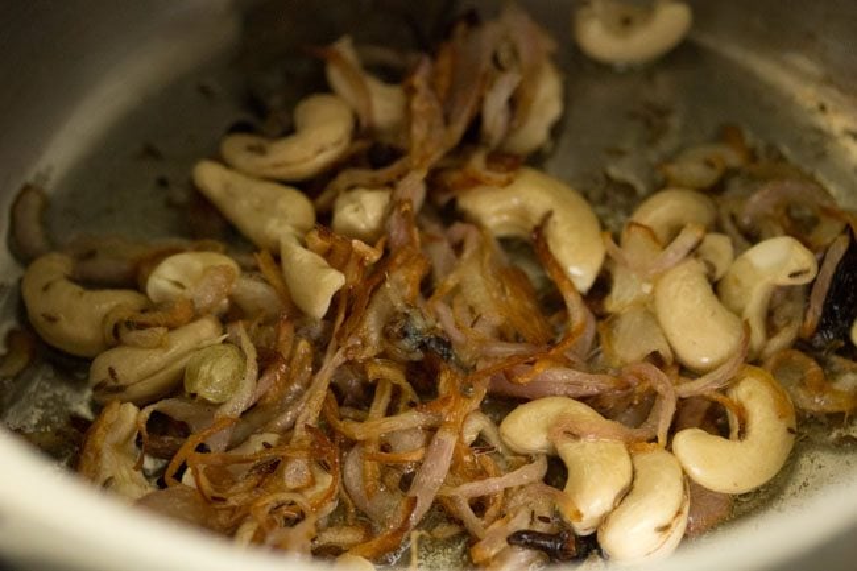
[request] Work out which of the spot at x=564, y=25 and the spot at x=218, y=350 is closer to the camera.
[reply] The spot at x=218, y=350.
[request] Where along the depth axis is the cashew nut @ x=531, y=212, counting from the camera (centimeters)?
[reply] Roughly 28.8 centimetres.
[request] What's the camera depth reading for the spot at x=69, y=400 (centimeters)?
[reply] Roughly 27.6 centimetres.
